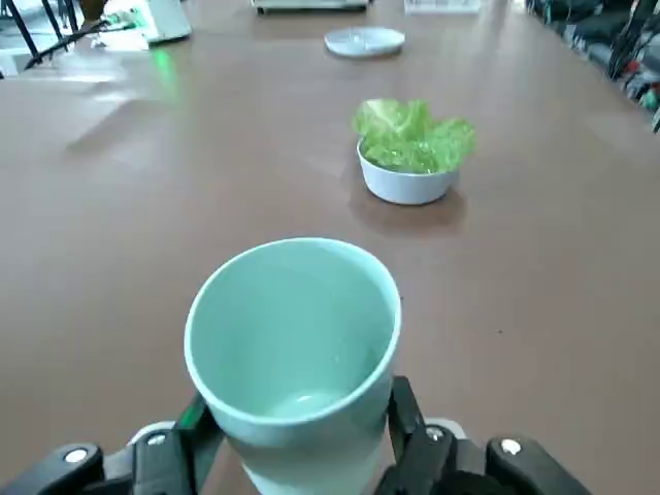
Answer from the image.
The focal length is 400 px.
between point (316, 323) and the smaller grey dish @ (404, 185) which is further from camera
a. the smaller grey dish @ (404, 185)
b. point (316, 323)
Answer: a.
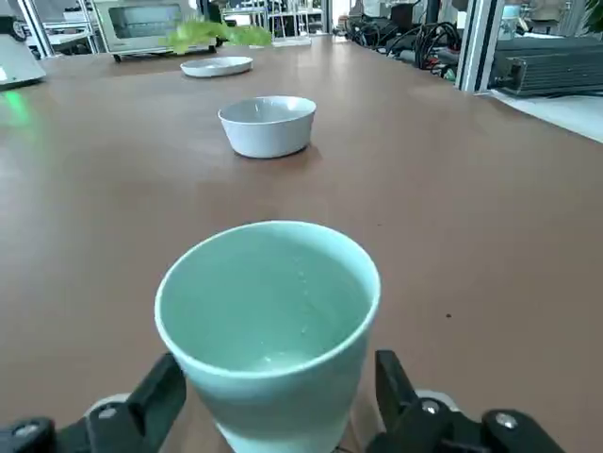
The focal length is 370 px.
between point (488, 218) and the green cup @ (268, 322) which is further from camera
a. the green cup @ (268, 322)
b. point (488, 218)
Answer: b.
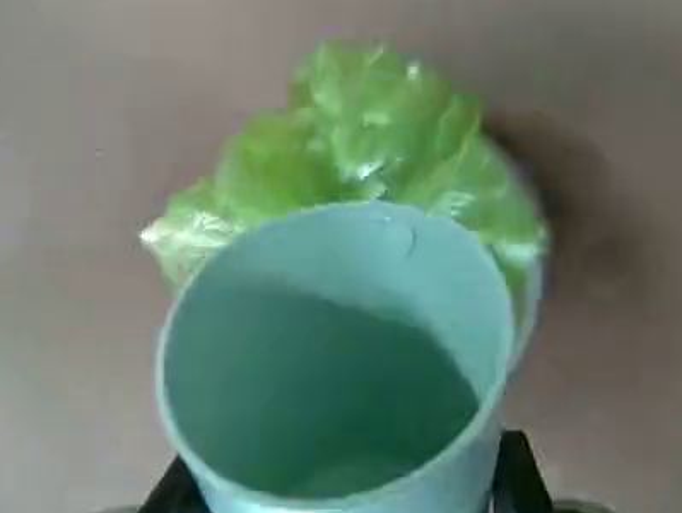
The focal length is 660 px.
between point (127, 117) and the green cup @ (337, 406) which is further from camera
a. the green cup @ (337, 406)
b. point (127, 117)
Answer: b.
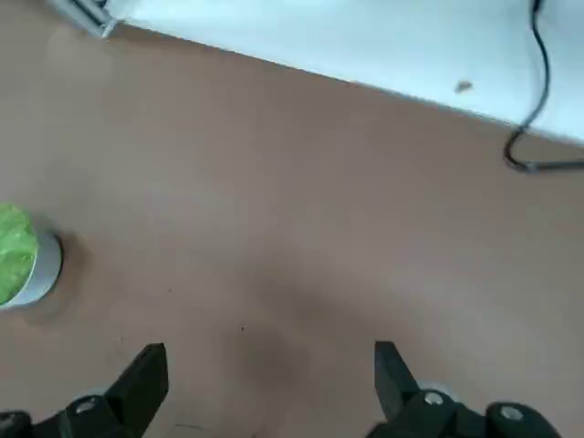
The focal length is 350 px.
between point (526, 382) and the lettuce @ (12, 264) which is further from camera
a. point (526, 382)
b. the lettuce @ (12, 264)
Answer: b.
